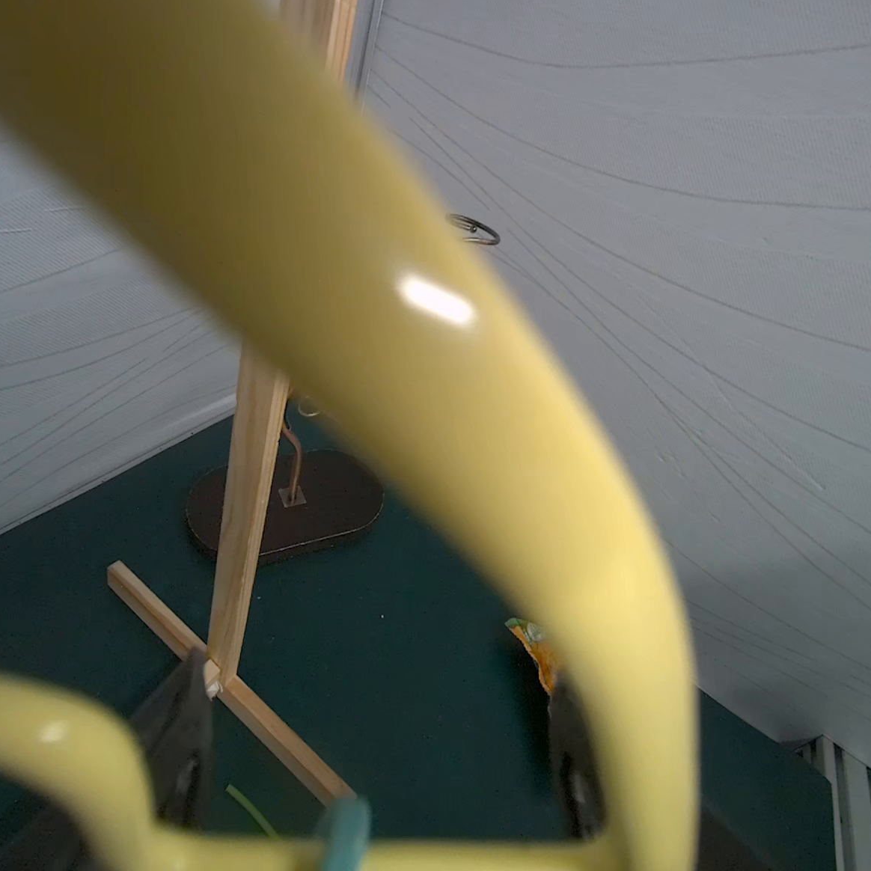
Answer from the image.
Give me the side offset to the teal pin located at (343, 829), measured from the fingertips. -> left by 0.5 cm
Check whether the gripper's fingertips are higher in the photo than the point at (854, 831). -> yes
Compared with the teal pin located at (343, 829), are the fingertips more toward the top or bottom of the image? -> top
